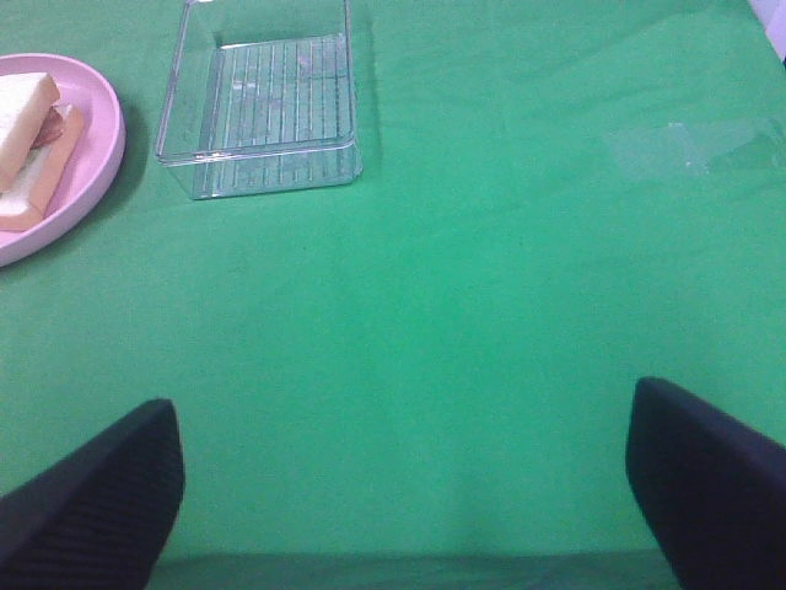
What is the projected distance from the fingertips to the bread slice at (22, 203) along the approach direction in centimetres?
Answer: Ignoring sideways offset, the bread slice at (22, 203) is ahead of the fingertips along the gripper's pointing direction by 30.8 centimetres.
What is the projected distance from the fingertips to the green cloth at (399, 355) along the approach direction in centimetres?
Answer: Ignoring sideways offset, the green cloth at (399, 355) is ahead of the fingertips along the gripper's pointing direction by 21.7 centimetres.
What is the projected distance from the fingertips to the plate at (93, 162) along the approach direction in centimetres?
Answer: Ignoring sideways offset, the plate is ahead of the fingertips along the gripper's pointing direction by 36.0 centimetres.
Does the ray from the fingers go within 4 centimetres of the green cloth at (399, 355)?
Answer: no
